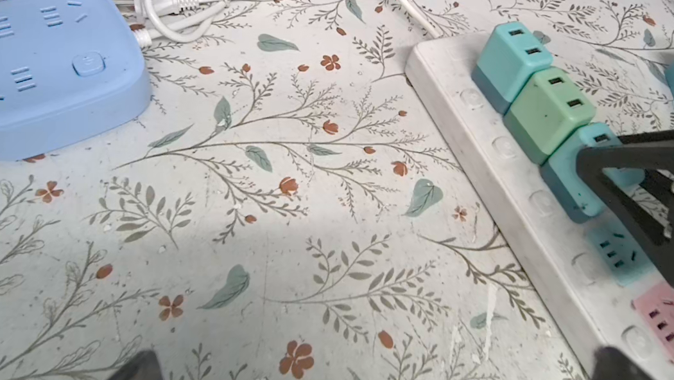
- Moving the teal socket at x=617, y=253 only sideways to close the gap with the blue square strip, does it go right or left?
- left
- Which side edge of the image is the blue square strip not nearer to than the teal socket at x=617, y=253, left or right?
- right
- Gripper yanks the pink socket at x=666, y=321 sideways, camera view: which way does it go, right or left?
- left
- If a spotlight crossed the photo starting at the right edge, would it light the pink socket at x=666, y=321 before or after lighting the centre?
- before
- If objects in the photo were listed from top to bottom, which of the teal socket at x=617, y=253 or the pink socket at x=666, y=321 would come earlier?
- the teal socket
